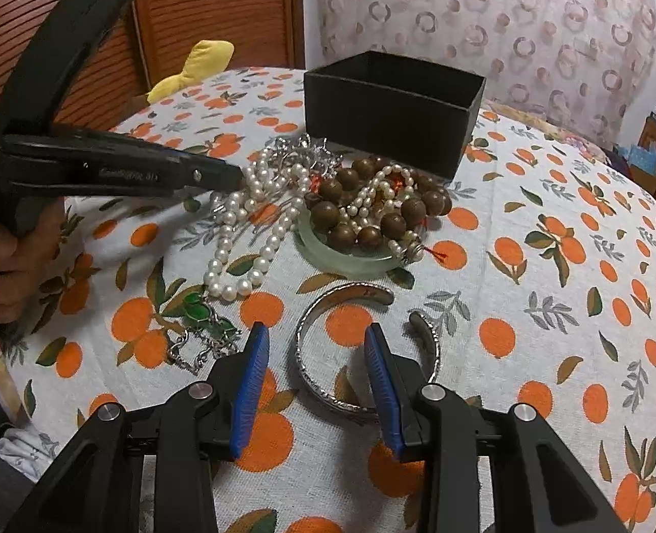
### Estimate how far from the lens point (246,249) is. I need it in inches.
6.6 inches

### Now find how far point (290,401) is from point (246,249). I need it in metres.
0.087 metres

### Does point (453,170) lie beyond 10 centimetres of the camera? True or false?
true

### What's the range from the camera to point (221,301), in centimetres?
14.6 centimetres

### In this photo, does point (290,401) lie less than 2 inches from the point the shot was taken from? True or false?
false

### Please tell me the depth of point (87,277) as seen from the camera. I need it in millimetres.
152 millimetres

